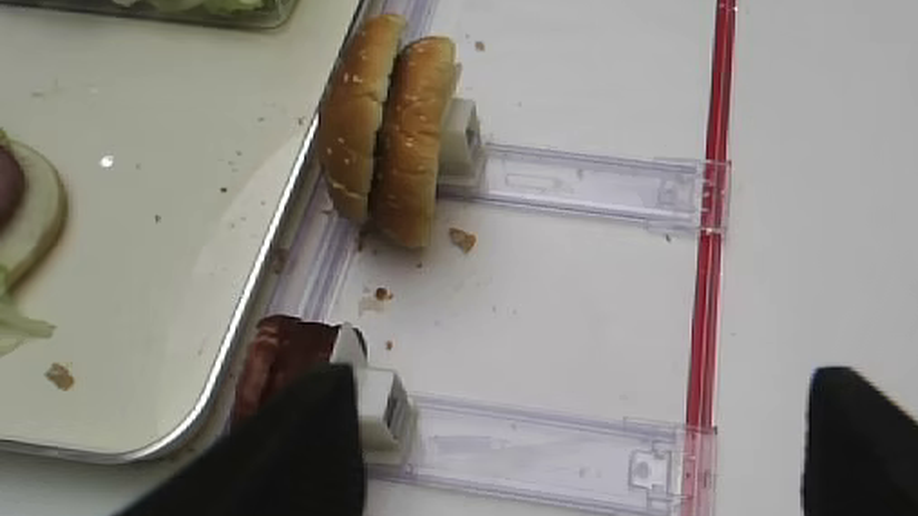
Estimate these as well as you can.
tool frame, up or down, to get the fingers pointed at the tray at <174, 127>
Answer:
Down.
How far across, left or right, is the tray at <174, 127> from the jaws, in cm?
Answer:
19.5 cm left.
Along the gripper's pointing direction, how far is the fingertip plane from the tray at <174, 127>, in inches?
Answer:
12.3 in.
